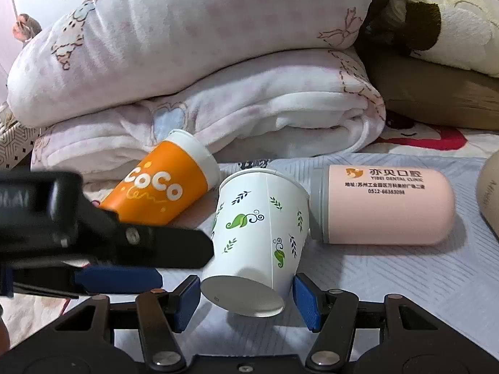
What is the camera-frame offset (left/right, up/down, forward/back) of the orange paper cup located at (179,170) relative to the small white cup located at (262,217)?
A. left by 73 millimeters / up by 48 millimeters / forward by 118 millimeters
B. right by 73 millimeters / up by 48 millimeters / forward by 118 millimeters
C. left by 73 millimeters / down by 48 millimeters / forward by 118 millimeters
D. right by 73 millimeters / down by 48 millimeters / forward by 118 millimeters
A
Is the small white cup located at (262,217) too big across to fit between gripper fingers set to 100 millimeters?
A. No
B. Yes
A
